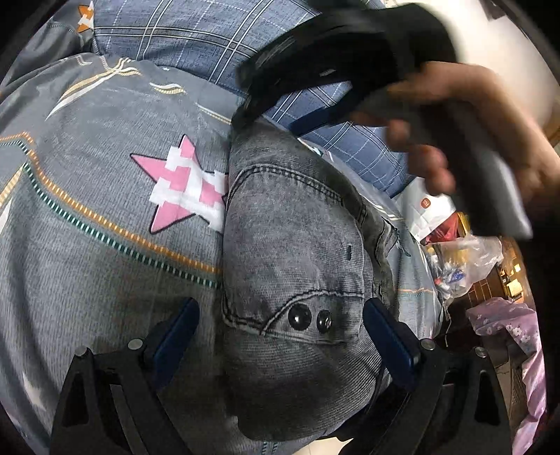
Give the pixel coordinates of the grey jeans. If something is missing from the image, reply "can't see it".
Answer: column 298, row 252
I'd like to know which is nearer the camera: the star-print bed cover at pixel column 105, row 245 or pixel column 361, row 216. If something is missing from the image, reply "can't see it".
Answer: star-print bed cover at pixel column 105, row 245
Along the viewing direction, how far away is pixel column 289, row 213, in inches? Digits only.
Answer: 5.7
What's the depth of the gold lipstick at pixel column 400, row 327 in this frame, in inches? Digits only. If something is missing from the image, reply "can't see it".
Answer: can't see it
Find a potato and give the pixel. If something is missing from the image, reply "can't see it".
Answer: can't see it
